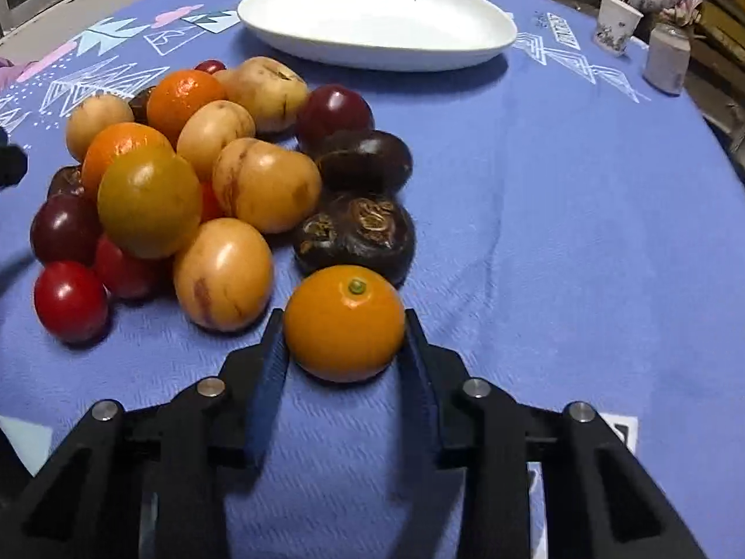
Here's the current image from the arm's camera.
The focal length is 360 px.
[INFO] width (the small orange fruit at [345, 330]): 3.6 cm.
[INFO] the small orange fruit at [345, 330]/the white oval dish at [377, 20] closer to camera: The small orange fruit.
